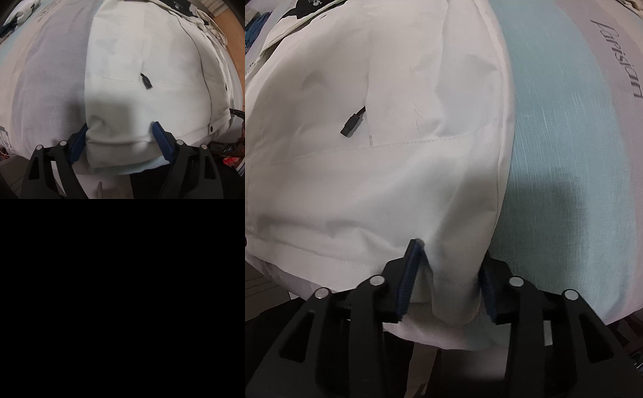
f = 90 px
> What's the camera's distance to the large white jacket located at column 145, row 53?
1) 24.4 centimeters
2) 13.2 centimeters
2) 13.2 centimeters
> What's the camera's distance to the striped bed sheet located at column 45, row 69?
1) 5.4 centimeters
2) 10.7 centimeters
2) 10.7 centimeters
> What's the camera's distance to the surface at column 137, row 150?
1) 58.2 centimeters
2) 33.0 centimeters
3) 10.6 centimeters
4) 18.7 centimeters
3) 10.6 centimeters
> What's the camera's distance to the surface at column 174, row 55?
1) 48.5 centimeters
2) 88.7 centimeters
3) 14.5 centimeters
4) 26.5 centimeters
3) 14.5 centimeters
> What's the camera's distance to the surface at column 88, row 139?
1) 15.8 centimeters
2) 9.3 centimeters
3) 5.4 centimeters
2) 9.3 centimeters
> What's the camera's distance to the surface at column 84, row 97?
1) 6.2 centimeters
2) 11.5 centimeters
3) 21.3 centimeters
2) 11.5 centimeters
